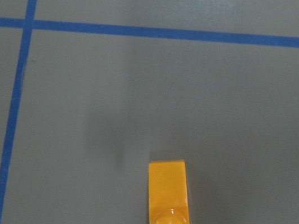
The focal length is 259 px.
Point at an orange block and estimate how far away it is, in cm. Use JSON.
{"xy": [169, 189], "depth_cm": 20.8}
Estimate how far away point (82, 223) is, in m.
0.241
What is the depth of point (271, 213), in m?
0.230
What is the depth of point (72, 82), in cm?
25.6
